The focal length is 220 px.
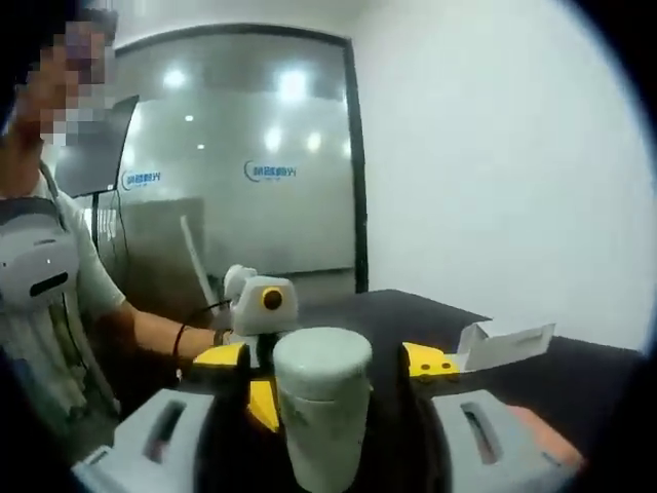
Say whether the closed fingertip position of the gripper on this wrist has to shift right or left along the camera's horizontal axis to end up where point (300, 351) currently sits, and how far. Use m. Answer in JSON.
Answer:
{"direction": "left", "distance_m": 0.027}

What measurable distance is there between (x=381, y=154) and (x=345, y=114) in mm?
363

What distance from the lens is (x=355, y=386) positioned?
0.102m

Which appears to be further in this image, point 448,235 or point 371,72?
point 371,72

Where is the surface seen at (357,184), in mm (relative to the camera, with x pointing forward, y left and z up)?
(1054, -155, 311)

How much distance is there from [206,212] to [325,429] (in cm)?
94.2

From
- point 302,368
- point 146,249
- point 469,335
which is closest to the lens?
point 302,368

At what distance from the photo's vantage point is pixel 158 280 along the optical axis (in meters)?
0.765

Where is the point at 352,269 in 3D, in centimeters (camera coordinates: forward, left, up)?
(109.3, -13.0, -11.8)

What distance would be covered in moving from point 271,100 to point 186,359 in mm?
1110

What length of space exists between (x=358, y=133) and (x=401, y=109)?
333 millimetres

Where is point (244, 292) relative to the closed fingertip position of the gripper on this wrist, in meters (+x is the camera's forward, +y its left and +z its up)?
(0.091, 0.099, 0.006)

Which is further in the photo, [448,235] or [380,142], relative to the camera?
[380,142]

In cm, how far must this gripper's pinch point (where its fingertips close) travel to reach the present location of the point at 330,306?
58.4

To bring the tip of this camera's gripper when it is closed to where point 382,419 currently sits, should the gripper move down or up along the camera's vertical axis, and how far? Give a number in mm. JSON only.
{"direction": "down", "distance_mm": 165}

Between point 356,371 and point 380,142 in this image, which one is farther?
point 380,142

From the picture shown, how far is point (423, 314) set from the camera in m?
0.559

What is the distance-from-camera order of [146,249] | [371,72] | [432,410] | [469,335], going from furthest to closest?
[371,72] > [146,249] > [469,335] > [432,410]

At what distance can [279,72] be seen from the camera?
878mm

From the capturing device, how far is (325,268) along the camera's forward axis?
1.043m

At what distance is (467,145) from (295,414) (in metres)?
0.704

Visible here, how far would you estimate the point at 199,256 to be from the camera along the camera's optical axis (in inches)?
33.00

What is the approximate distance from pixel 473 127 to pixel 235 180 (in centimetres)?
93.0

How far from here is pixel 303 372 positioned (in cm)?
10.0

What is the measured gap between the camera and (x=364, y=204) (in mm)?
1046

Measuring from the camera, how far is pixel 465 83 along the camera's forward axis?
0.424 metres

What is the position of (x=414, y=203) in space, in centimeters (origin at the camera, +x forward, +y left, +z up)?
(74.3, -32.0, 15.6)
